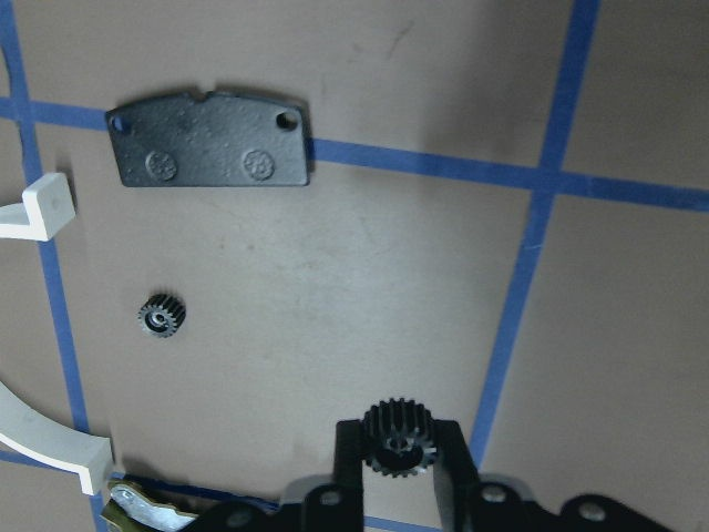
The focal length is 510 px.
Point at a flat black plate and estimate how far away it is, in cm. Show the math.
Location: (211, 139)
Opposite edges: (209, 91), (209, 186)
Span in the image = 186 - 91 = 95 px
Real span: about 4.1 cm
Distance = focal length * real span / span in the image = 510 * 4.1 / 95 = 22.0 cm
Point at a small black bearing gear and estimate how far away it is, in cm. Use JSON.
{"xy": [397, 430], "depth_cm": 14.5}
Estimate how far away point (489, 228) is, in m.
0.237
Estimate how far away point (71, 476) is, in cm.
34.8
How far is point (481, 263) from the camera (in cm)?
24.5
